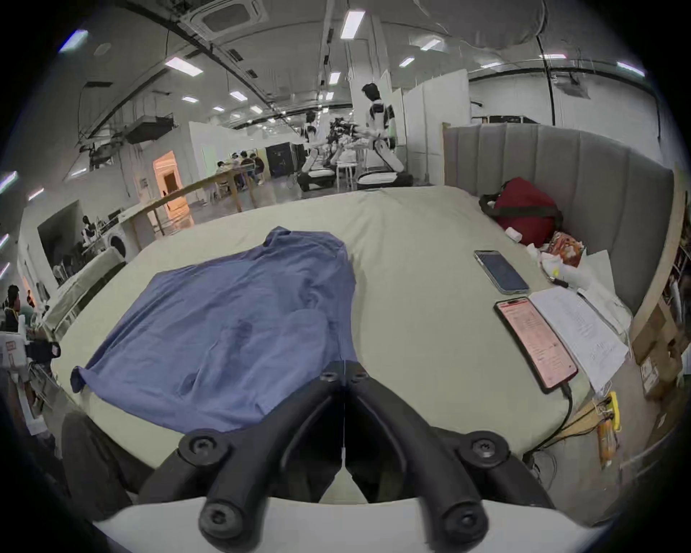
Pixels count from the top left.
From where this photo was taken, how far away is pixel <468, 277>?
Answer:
About 13.1 inches from the camera.
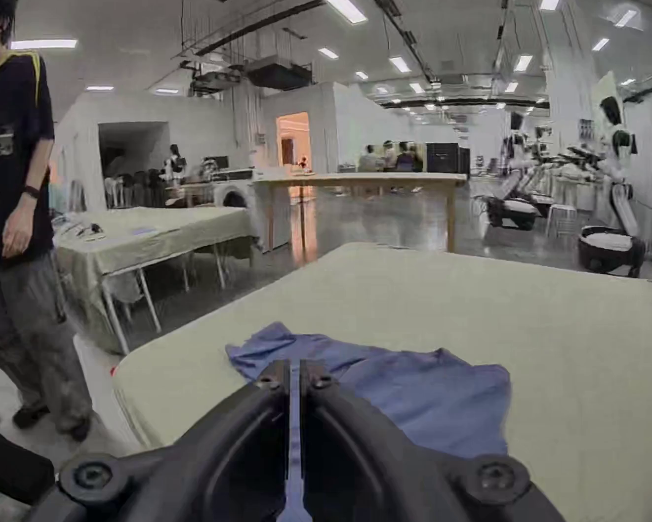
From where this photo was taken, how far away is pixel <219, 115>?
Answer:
About 266.1 inches from the camera.
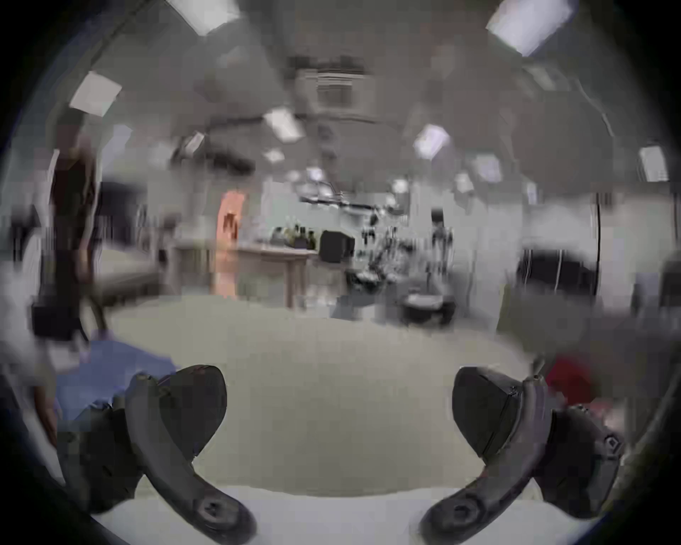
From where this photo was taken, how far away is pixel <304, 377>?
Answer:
About 22.5 inches from the camera.
